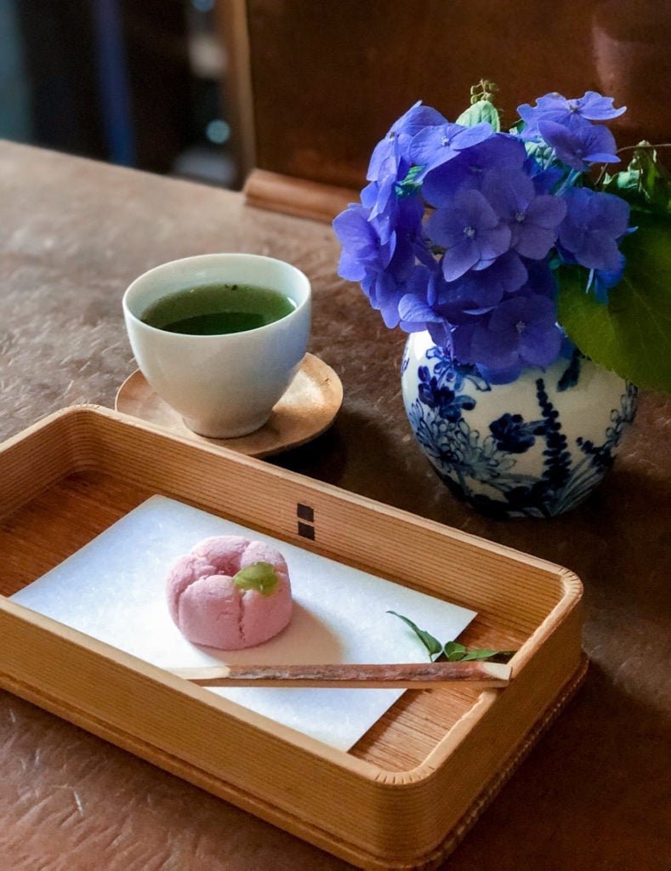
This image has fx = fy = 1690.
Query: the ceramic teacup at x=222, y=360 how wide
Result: The real-world width of the ceramic teacup at x=222, y=360 is close to 8.5 centimetres.
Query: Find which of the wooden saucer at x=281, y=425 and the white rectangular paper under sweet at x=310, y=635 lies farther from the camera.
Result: Of the wooden saucer at x=281, y=425 and the white rectangular paper under sweet at x=310, y=635, the more distant from the viewpoint is the wooden saucer.
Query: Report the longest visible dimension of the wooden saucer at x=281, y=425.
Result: Taking its longest dimension, the wooden saucer at x=281, y=425 measures about 10.9 centimetres.
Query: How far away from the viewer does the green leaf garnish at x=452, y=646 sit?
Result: The green leaf garnish at x=452, y=646 lies at roughly 66.0 centimetres from the camera.
